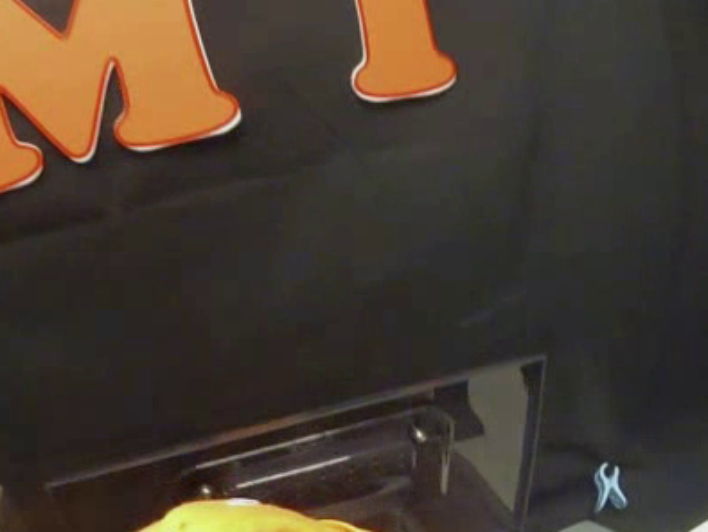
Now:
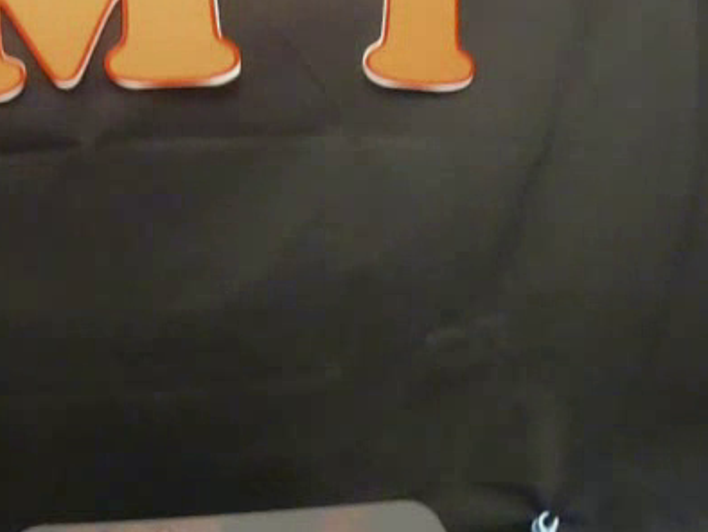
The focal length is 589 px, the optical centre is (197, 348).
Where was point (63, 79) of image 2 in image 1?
[79, 155]
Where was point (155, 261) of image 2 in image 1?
[202, 305]
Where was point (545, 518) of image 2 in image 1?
[605, 469]
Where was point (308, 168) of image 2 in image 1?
[323, 195]
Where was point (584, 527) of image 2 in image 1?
[644, 472]
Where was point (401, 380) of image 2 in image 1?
[447, 369]
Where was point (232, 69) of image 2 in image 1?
[235, 116]
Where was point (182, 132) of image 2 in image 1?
[200, 183]
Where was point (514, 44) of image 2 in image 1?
[487, 35]
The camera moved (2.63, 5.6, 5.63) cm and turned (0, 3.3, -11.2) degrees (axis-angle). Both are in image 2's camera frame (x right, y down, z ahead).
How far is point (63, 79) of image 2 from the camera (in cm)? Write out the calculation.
In image 1: (79, 155)
Lens distortion: too large to triangulate
Depth by eye ~ 57.7 cm
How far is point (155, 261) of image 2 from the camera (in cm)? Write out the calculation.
In image 1: (202, 305)
Lens distortion: too large to triangulate
Depth by eye ~ 70.9 cm
